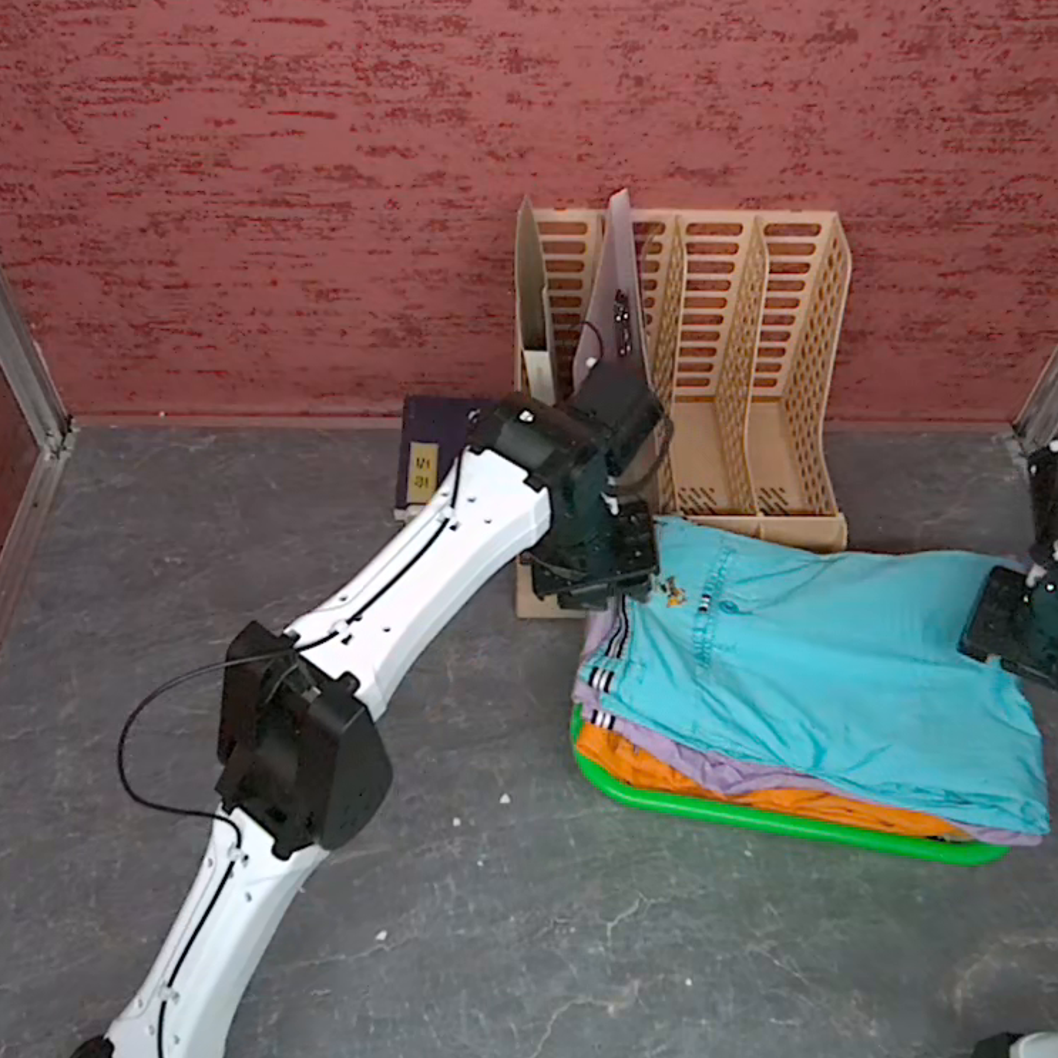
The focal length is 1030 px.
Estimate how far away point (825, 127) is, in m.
0.975
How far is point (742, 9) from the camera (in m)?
0.884
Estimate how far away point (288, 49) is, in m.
0.915
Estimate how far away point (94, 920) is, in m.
0.869
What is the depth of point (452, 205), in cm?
104.2
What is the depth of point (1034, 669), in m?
0.734
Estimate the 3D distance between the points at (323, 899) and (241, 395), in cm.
61.6
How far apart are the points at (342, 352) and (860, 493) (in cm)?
61.6
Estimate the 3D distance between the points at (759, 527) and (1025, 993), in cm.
45.3
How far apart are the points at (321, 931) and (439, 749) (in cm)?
19.1
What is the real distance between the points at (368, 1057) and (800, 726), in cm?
42.9
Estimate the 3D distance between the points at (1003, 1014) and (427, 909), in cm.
47.4
